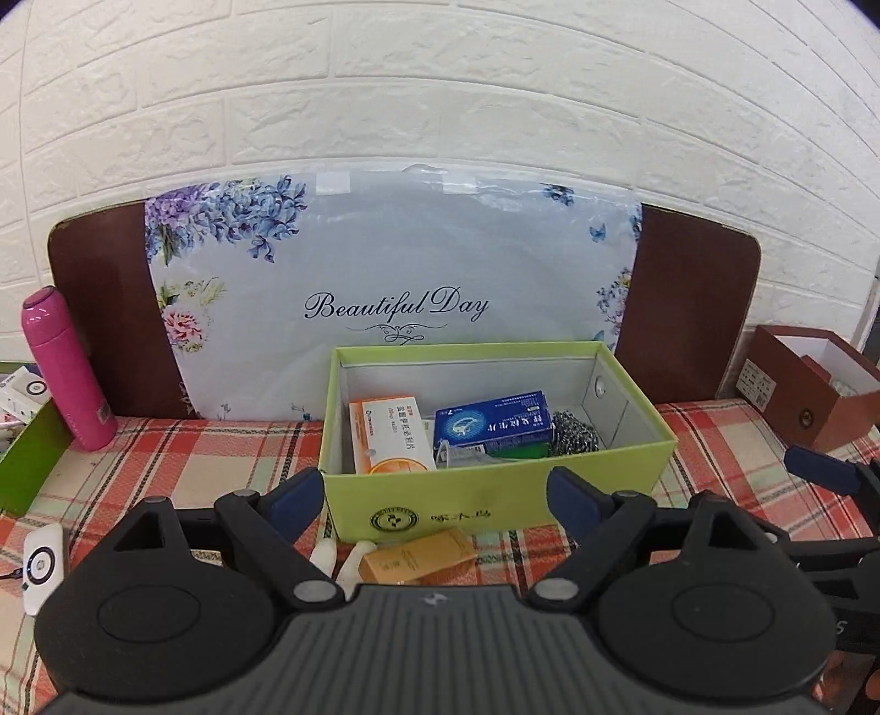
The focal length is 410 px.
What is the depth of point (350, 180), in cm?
31.4
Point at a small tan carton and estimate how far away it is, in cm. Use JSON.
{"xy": [421, 556], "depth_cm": 27.2}
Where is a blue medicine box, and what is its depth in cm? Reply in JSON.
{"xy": [493, 424], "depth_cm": 37.5}
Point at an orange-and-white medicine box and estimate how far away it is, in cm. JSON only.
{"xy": [391, 435], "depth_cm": 35.9}
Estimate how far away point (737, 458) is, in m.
0.38
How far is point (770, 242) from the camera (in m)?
0.39
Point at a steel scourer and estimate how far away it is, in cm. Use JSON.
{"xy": [575, 435], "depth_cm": 36.8}
